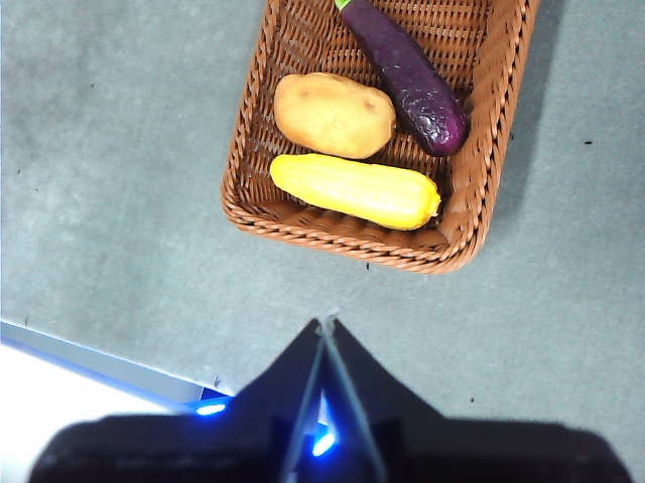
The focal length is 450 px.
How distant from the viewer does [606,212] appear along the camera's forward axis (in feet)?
1.07

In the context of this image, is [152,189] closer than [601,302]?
No

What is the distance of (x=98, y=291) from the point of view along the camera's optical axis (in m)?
0.43

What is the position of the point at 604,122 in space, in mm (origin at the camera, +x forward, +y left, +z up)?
(333, -200, 86)

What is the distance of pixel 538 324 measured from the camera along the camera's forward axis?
32.9cm

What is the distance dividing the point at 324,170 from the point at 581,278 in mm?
200

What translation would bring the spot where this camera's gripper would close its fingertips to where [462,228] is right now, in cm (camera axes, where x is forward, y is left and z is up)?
(16.5, -8.6, 3.3)

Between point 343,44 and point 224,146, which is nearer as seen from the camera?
point 343,44

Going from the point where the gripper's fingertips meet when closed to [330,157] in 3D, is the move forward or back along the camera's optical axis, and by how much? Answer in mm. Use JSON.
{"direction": "forward", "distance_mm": 203}

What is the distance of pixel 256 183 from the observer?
1.171ft

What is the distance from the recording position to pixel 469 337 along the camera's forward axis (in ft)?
1.12

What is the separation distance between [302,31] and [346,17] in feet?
0.12

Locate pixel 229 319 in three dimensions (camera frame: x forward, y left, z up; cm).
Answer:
(39.4, 8.8, -6.9)

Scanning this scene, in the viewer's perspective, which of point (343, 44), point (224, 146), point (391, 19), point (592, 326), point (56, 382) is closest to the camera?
point (592, 326)

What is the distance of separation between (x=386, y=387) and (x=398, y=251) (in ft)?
0.69

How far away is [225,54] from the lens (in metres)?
0.43

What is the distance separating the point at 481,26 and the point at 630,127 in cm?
13.4

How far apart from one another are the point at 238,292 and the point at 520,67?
0.28m

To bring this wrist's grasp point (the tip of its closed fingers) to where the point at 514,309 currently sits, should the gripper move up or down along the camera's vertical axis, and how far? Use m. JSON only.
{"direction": "down", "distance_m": 0.025}

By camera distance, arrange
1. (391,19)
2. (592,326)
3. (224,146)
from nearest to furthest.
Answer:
(592,326), (391,19), (224,146)

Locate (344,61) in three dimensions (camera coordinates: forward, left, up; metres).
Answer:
(0.388, -0.012, 0.152)

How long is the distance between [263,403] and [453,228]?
0.816 feet

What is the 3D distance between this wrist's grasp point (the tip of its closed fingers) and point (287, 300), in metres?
0.25

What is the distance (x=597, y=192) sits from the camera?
1.080 ft

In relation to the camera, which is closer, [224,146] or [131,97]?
[224,146]

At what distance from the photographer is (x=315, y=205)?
34.9cm

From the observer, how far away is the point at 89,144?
45.7 cm
